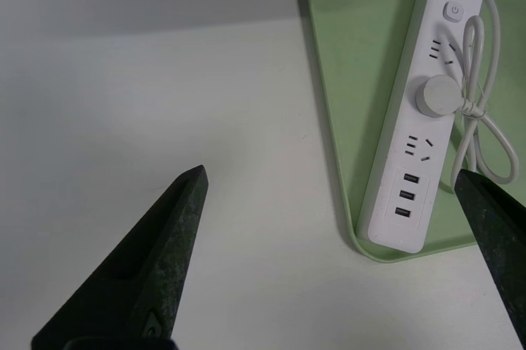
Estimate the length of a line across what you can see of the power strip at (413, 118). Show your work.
Actual span ≈ 5.4 cm
Edge pixels: (386, 111), (451, 128)
Span in the image = √((451 - 386)² + (128 - 111)²) = 67 px
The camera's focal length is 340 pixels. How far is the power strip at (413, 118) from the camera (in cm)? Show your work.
Distance = focal length · actual span / span in the image = 340 · 5.4 / 67 = 27.4 cm
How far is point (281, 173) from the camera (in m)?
0.284
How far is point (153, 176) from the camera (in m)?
0.270
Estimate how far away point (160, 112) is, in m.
0.273
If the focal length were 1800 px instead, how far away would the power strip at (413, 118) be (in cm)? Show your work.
Distance = focal length · actual span / span in the image = 1800 · 5.4 / 67 = 145.1 cm
